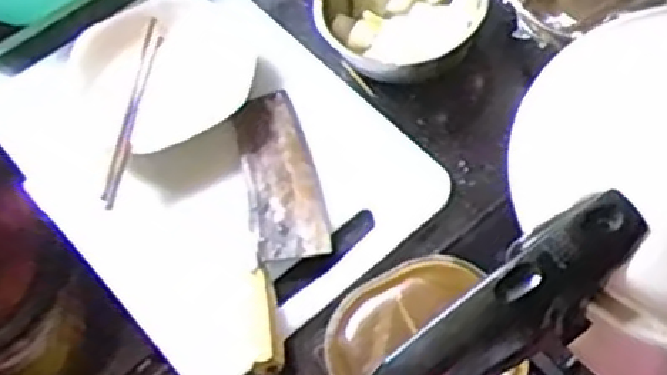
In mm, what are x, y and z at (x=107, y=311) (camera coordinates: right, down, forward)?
(-323, 178, 1393)

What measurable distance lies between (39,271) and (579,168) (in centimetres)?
92.5

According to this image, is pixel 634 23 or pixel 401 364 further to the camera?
pixel 634 23

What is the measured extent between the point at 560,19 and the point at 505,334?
41.1 cm

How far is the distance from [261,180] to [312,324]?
0.153 metres

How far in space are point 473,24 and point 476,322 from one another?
44.3cm

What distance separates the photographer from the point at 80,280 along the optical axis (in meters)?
1.332

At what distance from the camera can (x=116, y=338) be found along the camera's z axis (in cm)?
144.6

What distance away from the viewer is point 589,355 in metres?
0.630

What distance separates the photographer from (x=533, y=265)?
532 millimetres

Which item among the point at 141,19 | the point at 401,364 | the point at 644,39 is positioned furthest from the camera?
the point at 141,19

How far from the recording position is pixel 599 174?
0.560 m

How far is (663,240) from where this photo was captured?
52.7cm

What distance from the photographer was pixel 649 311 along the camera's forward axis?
0.528 metres

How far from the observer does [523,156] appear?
0.595m

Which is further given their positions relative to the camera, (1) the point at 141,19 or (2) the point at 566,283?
(1) the point at 141,19

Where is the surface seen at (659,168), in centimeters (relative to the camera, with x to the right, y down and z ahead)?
(20.0, -1.1, 55.1)

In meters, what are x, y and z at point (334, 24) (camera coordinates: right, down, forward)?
(0.001, -0.169, 0.962)

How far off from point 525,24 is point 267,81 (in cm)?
26.4

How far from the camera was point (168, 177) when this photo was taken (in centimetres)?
89.3

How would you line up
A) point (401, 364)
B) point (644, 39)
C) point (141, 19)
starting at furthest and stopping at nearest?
point (141, 19)
point (644, 39)
point (401, 364)

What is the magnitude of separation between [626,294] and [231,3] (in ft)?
2.104
